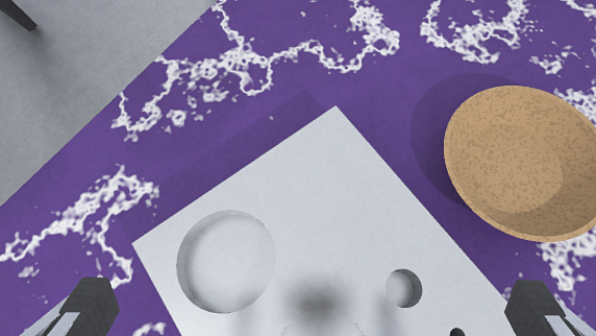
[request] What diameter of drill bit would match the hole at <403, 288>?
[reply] 19 mm
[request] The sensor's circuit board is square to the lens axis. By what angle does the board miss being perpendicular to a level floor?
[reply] 71 degrees
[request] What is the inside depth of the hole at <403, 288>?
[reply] 21 mm
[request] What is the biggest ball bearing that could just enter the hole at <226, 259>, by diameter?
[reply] 54 mm
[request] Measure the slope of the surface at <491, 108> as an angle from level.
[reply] 48 degrees
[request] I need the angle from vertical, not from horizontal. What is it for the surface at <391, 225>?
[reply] 90 degrees
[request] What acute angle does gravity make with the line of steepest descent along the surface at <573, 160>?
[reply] 45 degrees
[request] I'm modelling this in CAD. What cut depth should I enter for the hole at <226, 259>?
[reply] 13 mm
